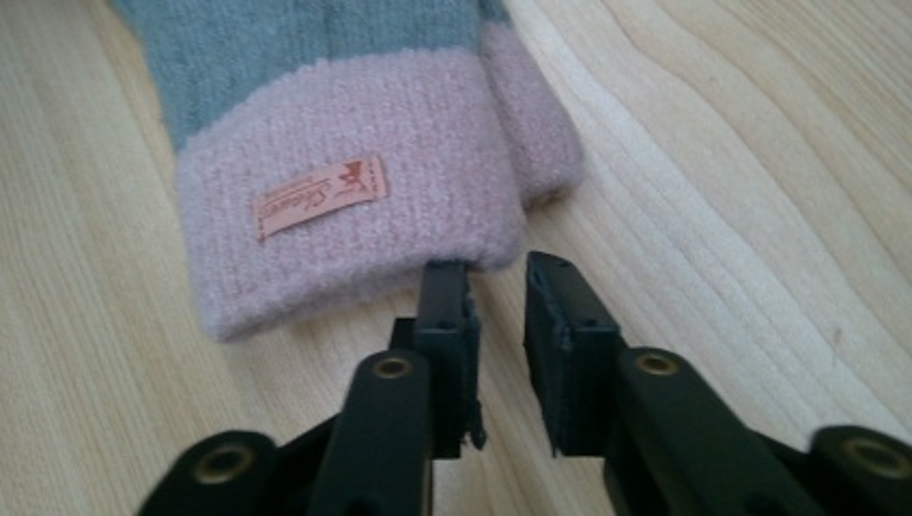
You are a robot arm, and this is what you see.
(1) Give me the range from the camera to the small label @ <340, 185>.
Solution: Roughly 4.5 in.
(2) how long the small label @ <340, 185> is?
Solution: Maybe 1.3 in.
